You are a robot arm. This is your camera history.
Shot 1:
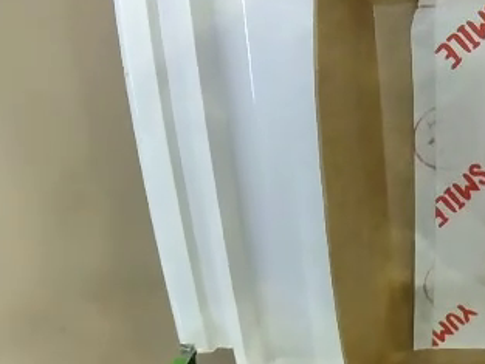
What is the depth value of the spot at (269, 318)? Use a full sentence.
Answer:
Looking through the camera, the spot at (269, 318) is about 17.0 cm away.
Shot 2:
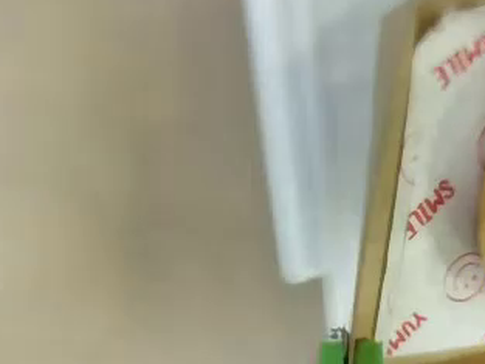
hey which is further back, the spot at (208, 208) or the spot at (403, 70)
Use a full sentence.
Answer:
In this photo, of the spot at (208, 208) and the spot at (403, 70), the more distant one is the spot at (208, 208).
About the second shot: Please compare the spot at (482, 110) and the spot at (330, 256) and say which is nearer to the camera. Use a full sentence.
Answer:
Of the two, the spot at (482, 110) and the spot at (330, 256), the one nearest the camera is the spot at (482, 110).
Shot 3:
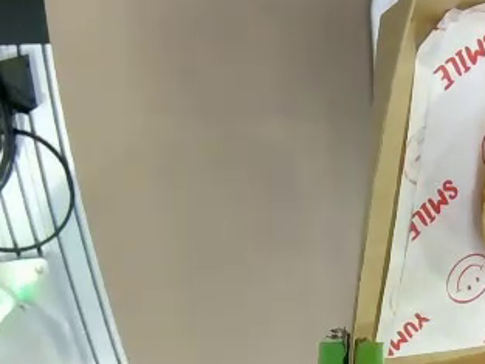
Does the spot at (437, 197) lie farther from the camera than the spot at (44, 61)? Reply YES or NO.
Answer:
NO
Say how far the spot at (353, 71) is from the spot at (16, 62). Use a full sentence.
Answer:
A straight line from the spot at (353, 71) to the spot at (16, 62) would be 35.0 cm long.
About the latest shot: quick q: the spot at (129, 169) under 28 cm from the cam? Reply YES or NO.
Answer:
NO
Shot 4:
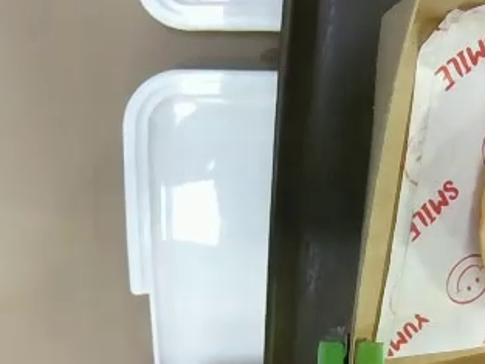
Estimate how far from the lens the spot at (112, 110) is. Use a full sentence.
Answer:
The distance from the camera to the spot at (112, 110) is 44.9 cm.
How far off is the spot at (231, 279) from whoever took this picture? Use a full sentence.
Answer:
By my estimate, the spot at (231, 279) is 47.1 cm from the camera.
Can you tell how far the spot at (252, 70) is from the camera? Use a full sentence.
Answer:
From the viewpoint of this photo, the spot at (252, 70) is 42.3 cm away.
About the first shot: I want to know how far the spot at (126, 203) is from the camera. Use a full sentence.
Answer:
The spot at (126, 203) lies at roughly 18.3 cm from the camera.
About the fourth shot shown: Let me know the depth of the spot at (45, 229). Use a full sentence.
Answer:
From the lens, the spot at (45, 229) is about 46.7 cm away.
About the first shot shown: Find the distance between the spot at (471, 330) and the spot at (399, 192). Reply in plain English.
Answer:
Straight-line distance, the spot at (471, 330) to the spot at (399, 192): 5.1 cm.
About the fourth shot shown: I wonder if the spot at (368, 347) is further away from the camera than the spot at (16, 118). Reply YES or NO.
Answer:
NO
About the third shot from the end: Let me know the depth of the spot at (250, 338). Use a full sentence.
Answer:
The camera is separated from the spot at (250, 338) by 27.6 cm.
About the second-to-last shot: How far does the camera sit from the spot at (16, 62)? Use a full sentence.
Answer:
The z-distance from the camera to the spot at (16, 62) is 54.9 cm.
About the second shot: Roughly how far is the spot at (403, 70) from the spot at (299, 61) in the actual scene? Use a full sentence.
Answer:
Measured in 3D, the distance from the spot at (403, 70) to the spot at (299, 61) is 4.6 cm.
